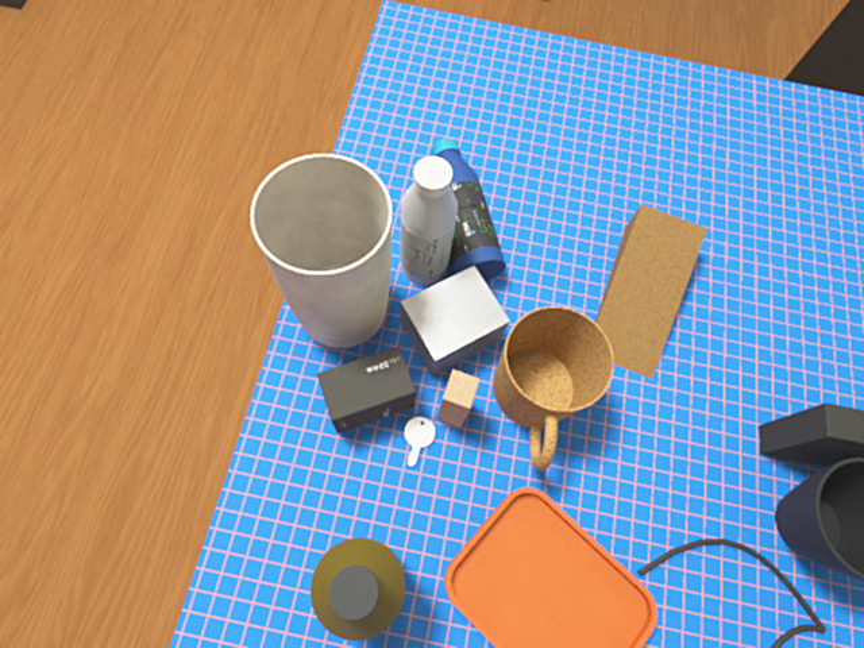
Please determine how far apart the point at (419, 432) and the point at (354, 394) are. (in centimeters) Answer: 8.2
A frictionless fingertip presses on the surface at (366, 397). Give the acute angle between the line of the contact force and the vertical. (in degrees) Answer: 0
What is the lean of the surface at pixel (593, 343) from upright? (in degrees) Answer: 3
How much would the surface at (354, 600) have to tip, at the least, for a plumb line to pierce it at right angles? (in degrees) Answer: 0
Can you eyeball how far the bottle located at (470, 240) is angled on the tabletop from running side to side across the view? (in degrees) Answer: 77
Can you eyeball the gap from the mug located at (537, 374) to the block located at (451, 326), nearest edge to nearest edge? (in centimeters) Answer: 1.5
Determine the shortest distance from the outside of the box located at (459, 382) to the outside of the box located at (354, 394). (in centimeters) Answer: 2.3
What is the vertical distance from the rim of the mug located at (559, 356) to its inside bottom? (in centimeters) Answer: 9.2
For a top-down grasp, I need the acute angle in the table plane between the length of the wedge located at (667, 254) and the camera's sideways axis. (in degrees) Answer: 68
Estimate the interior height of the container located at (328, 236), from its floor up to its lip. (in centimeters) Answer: 16.6
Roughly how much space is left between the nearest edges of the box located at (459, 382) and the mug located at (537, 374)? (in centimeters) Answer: 2.0
